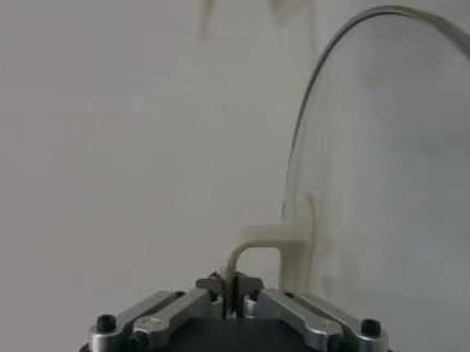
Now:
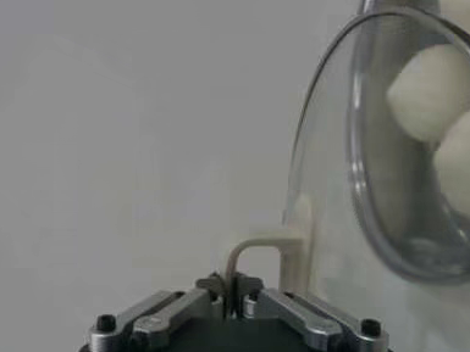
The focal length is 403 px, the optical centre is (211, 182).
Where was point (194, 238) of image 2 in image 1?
[79, 129]
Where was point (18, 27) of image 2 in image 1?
out of view
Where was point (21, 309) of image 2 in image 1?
out of view
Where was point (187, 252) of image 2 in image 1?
[75, 145]
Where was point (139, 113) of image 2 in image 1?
out of view
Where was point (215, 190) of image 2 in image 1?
[89, 76]
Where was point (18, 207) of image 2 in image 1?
out of view
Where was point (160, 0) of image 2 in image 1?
out of view
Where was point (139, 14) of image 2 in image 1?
out of view
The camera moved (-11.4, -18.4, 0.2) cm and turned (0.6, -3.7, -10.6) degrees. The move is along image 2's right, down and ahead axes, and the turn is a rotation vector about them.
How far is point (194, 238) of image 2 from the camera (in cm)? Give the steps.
Same point in image 1: (79, 129)
Lens distortion: small
Corrected for the turn = (79, 129) rotated by (-0.6, 3.7, 10.6) degrees = (119, 114)
Parallax in y = 114 - 238 = -124 px
Pixels from centre = 114 - 182 = -68 px
Depth = (focal length * move down - pixels from centre * move ahead) / parallax = (403 * (-18.4) - (-68) * 0.2) / (-124) = (-7415.2 - (-13.6)) / (-124) = -7401.6 / (-124) = 59.7 cm
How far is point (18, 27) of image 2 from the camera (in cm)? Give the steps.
Same point in image 1: out of view, so can't triangulate
Estimated depth: about 55.0 cm
